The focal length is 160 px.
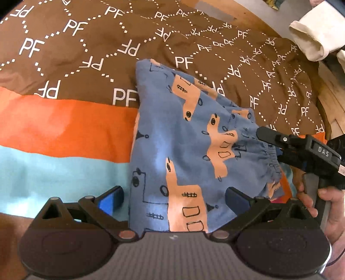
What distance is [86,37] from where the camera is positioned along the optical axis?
0.517 feet

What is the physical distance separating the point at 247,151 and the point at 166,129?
0.113 metres

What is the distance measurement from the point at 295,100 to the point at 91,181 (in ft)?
1.487

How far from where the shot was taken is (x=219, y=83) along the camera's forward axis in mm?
253

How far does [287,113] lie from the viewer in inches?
12.27

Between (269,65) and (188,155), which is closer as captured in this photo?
(188,155)

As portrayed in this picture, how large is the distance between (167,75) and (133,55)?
0.088m

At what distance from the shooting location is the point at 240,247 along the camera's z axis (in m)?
0.048

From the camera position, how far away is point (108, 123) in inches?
6.50

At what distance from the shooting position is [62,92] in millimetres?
145

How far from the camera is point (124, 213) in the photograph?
127 mm

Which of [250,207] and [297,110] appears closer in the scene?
[250,207]

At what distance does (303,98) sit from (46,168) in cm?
51.7

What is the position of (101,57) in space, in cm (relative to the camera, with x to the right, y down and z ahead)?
(-10.4, -13.2, 18.4)

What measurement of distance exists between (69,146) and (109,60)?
139 mm

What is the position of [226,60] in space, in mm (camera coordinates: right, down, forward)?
(103, -176, 267)

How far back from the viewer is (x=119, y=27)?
0.183 m

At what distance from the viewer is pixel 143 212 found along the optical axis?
11.9cm

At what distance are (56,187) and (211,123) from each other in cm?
18.4

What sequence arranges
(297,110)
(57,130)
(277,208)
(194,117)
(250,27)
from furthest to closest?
(250,27), (297,110), (194,117), (57,130), (277,208)

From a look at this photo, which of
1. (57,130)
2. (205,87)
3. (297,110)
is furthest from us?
(297,110)

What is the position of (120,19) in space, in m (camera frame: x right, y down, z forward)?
(-0.086, -0.208, 0.181)

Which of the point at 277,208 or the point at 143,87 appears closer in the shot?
the point at 277,208
